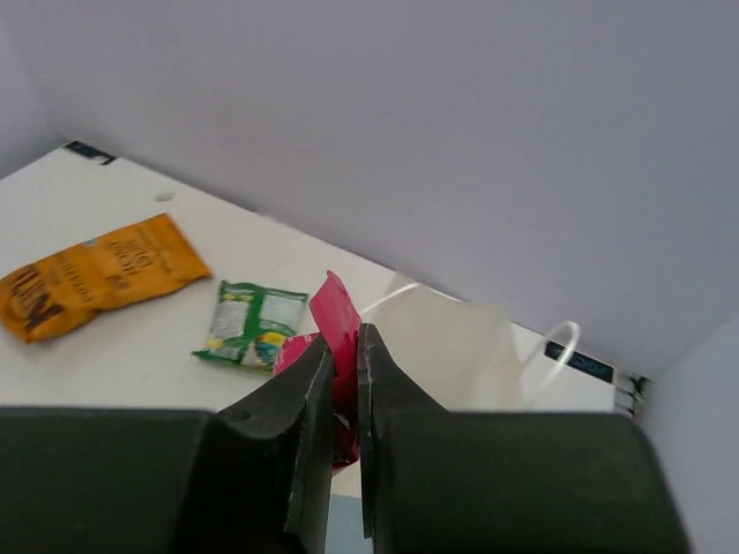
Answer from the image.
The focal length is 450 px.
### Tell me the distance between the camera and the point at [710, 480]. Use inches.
19.0 inches

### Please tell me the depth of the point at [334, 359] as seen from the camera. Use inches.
5.0 inches

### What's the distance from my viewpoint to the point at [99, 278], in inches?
24.9 inches

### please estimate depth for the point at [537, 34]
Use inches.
18.3 inches

